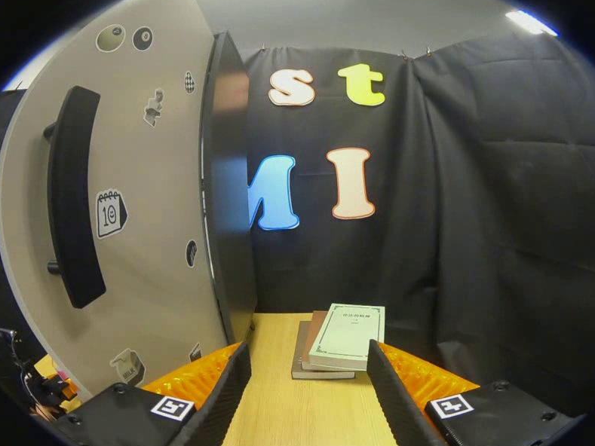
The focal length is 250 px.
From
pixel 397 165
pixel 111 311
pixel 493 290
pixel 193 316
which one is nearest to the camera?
pixel 111 311

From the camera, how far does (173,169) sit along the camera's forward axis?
0.273 m

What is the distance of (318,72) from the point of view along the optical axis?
32.21 inches

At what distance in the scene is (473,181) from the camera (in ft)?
1.993

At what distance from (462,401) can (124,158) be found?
29.4 centimetres

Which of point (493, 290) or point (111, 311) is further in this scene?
point (493, 290)

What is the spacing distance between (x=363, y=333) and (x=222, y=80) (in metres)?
0.681

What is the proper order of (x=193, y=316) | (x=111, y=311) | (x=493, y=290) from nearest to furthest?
(x=111, y=311), (x=193, y=316), (x=493, y=290)

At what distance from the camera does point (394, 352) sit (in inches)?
4.27

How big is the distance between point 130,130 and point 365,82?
948 mm

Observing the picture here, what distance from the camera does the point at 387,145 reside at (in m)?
0.798

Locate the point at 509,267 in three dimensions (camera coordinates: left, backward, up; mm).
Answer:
(-615, -485, -125)

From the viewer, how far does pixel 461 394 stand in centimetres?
5.2

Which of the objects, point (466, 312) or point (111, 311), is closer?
point (111, 311)

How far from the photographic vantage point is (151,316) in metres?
0.201

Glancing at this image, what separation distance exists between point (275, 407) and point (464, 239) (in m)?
0.755

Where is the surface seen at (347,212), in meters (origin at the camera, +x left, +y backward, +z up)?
(-0.170, -0.810, 0.041)

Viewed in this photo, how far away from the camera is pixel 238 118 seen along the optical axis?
56.8 cm

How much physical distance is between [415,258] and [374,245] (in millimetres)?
161

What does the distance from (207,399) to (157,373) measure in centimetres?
18.8

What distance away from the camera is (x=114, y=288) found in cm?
15.5

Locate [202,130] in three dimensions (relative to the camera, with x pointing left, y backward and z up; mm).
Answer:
(156, -348, 175)

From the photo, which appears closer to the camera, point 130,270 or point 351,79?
point 130,270
